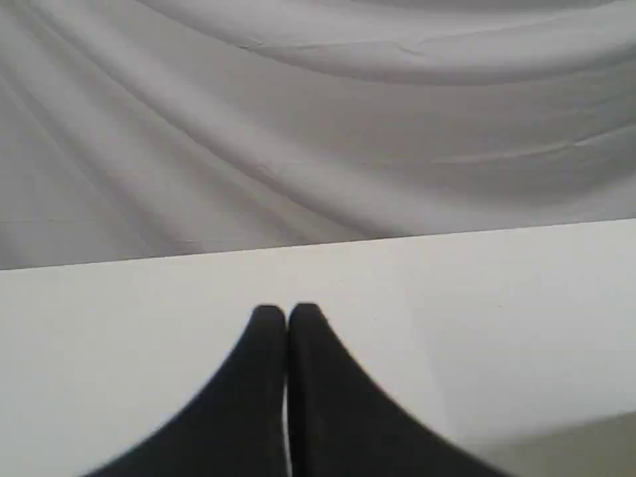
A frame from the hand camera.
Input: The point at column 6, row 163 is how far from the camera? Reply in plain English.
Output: Estimated at 119.3 cm.
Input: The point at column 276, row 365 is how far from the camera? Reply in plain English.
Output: Roughly 9.1 cm.
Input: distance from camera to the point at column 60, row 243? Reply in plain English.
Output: The camera is 127.1 cm from the point at column 60, row 243.
